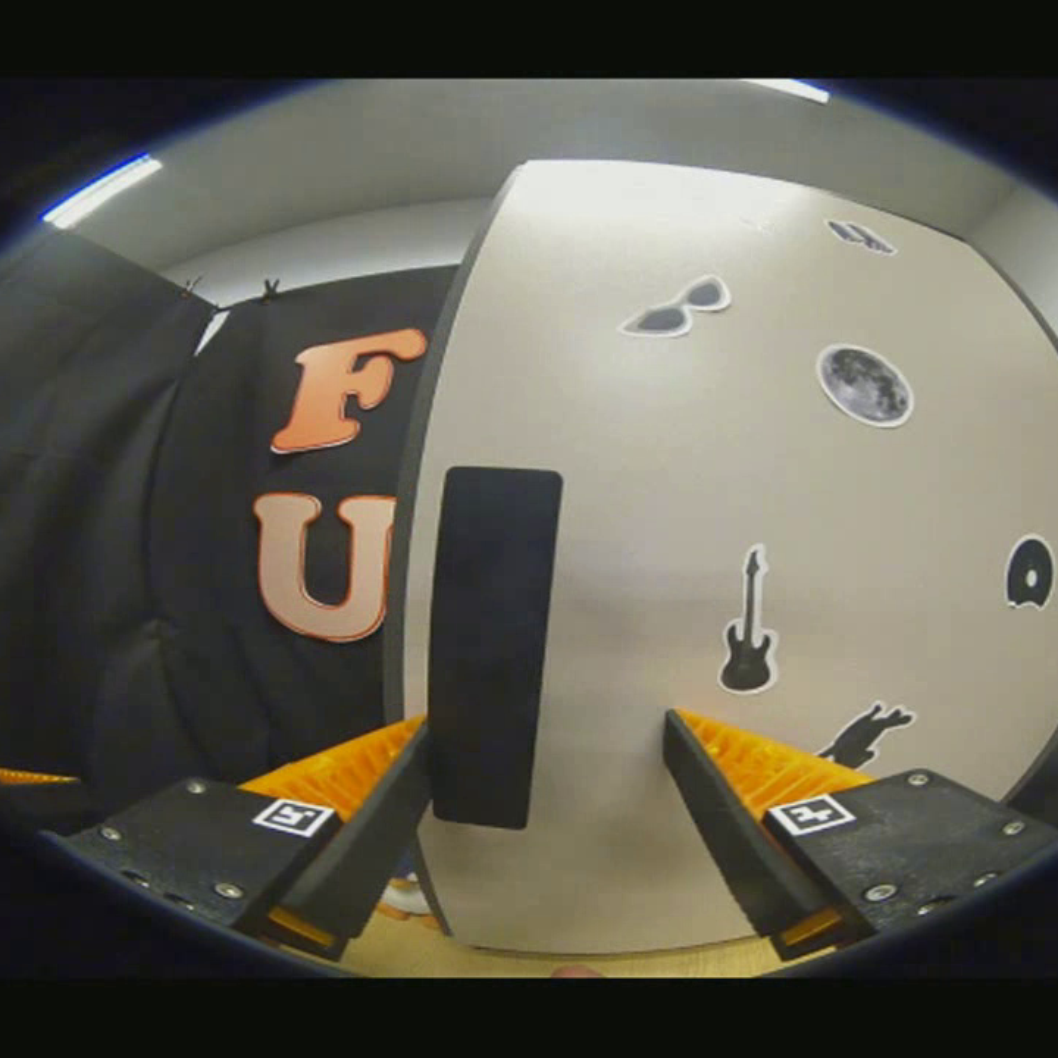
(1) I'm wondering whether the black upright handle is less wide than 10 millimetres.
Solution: No.
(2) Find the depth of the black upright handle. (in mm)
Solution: 124
